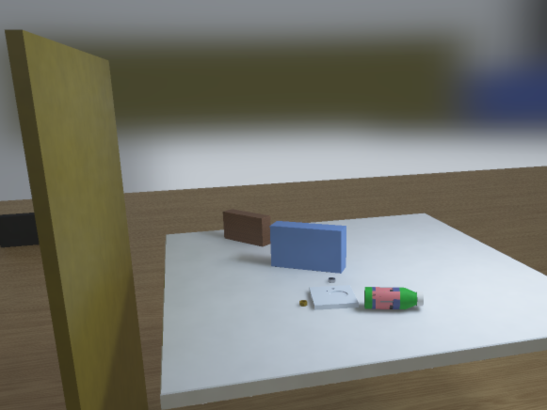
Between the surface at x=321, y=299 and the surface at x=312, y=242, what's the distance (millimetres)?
218

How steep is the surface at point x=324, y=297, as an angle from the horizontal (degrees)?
0

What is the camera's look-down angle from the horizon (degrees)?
13

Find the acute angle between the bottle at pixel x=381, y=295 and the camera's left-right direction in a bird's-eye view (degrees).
8

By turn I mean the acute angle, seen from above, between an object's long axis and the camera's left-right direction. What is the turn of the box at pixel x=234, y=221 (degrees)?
39

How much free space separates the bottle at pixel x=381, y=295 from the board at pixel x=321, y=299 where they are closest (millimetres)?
13

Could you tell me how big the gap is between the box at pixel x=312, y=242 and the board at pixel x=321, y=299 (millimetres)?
103

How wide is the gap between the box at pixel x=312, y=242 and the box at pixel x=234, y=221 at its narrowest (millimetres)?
130

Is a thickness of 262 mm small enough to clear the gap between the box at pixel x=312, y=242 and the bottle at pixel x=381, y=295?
No.

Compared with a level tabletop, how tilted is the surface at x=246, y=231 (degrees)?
90

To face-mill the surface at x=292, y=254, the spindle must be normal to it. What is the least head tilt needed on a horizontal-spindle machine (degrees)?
0

